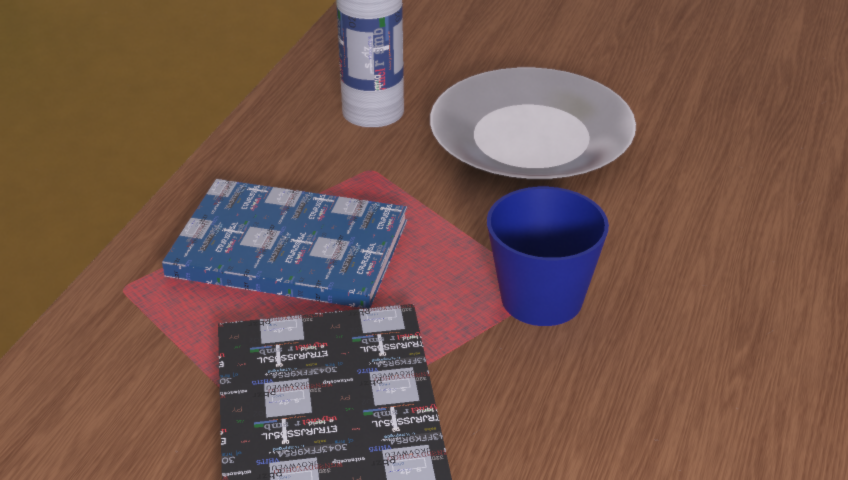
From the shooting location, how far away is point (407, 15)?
1347 mm

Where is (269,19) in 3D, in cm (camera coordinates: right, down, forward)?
(-40.6, -57.9, 322.9)

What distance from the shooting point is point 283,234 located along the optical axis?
101.6cm

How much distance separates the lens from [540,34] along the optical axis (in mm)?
1312

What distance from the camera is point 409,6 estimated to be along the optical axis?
1.364 metres

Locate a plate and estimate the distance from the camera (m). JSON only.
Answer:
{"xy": [532, 123], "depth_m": 1.168}

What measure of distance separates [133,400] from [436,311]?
0.239 m

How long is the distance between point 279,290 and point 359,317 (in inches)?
3.17

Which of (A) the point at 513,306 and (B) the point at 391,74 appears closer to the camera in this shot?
(A) the point at 513,306

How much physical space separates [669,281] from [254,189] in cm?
36.1

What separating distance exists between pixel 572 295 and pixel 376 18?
0.334 meters

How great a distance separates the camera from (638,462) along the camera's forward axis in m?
0.840

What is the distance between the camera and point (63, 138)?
278.8cm

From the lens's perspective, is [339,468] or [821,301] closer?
[339,468]

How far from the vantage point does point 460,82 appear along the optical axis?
119.4cm

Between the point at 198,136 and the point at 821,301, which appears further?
the point at 198,136

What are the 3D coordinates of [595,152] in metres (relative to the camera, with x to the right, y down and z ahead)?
(0.156, -0.080, 1.119)

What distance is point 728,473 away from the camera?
2.729 ft
